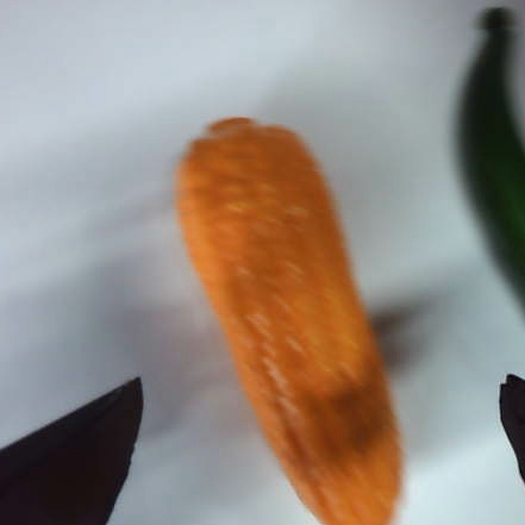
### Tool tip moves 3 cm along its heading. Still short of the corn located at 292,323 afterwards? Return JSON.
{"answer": false}

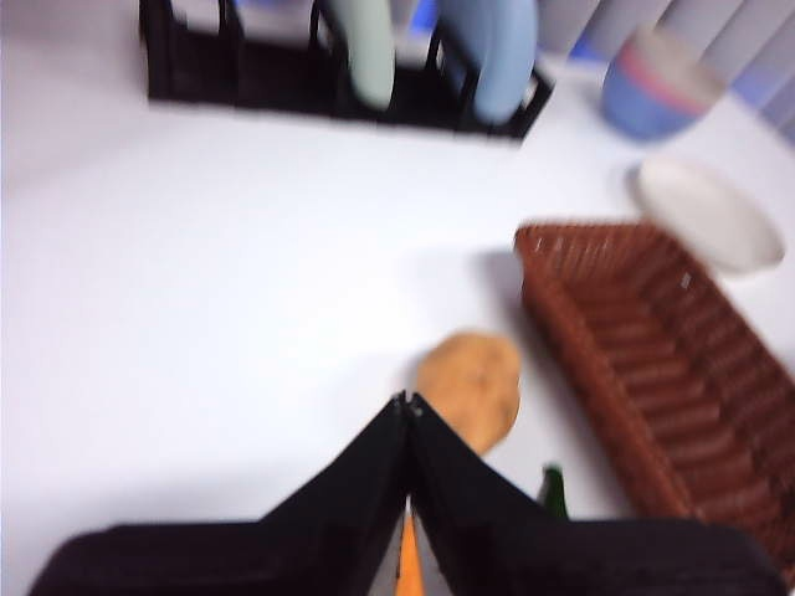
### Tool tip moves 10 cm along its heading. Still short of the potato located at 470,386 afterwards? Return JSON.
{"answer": true}

